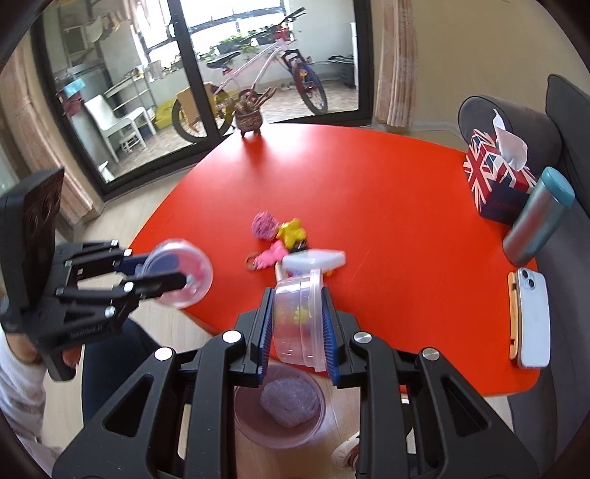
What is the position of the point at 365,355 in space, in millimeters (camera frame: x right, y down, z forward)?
(26, 42, 71)

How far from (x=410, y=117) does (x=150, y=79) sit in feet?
9.938

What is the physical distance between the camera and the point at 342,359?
0.073 meters

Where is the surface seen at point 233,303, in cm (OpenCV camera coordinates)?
(-7.8, 8.2, 27.2)

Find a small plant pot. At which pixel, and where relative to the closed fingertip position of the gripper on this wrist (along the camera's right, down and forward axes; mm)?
[250,118], offset (-111, -337, 375)

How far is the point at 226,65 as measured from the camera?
4.034 feet

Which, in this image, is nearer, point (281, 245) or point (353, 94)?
point (281, 245)

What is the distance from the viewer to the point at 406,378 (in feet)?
0.208

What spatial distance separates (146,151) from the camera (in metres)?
1.914

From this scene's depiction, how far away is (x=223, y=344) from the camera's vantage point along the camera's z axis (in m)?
0.073

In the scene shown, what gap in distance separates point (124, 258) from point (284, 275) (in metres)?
0.177

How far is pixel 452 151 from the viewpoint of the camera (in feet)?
1.389

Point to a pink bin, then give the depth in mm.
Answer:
[250,427], 381 mm

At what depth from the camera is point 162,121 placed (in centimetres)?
223.4

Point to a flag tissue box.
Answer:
[494,173]

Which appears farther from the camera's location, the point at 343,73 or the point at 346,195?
the point at 343,73

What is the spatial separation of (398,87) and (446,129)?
705 millimetres

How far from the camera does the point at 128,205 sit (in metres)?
1.335

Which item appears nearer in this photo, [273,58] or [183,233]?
[183,233]

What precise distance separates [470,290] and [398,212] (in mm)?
163
